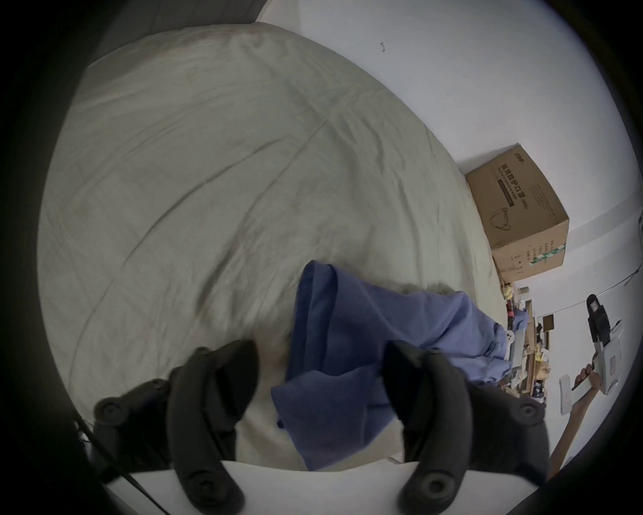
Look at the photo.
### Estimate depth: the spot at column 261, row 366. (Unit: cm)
The camera is separated from the spot at column 261, row 366 by 9.3 cm.

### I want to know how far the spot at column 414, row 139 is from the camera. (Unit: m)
The z-distance from the camera to the spot at column 414, row 139 is 0.425 m.

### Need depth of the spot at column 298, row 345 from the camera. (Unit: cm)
In this image, the depth of the spot at column 298, row 345 is roughly 10.8 cm.

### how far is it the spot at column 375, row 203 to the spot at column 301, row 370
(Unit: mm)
The Euclidean distance from the spot at column 375, row 203 to the spot at column 301, row 370 measures 178 mm.

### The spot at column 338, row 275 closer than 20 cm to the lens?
Yep.

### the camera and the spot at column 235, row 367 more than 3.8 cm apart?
Yep.

